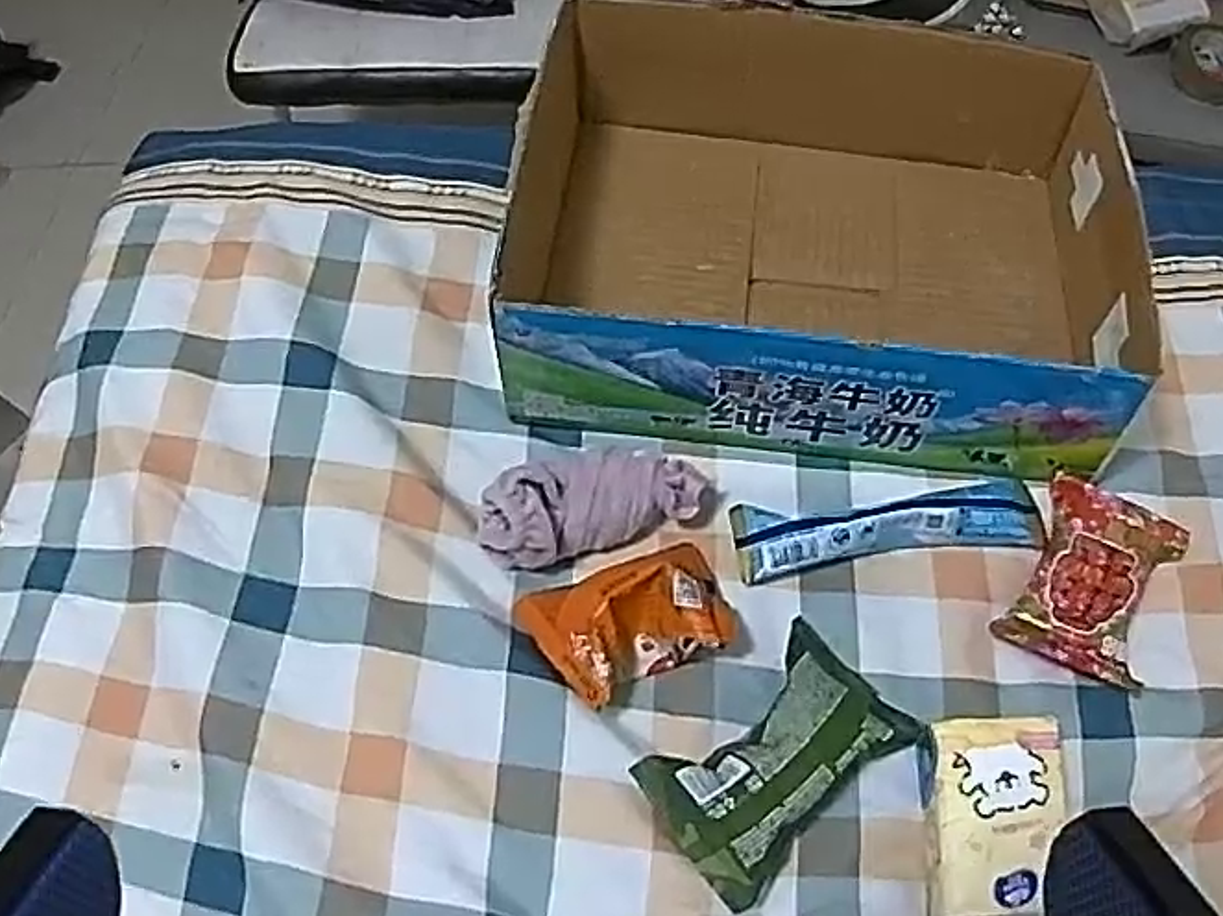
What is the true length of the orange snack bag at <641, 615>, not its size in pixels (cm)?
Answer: about 8.7 cm
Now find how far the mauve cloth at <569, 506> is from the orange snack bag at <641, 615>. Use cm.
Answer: about 6.7 cm
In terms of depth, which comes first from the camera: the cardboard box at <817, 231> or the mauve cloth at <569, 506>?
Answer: the mauve cloth
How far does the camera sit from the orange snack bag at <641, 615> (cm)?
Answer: about 53.6 cm
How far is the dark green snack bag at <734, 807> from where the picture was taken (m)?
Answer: about 0.477 m
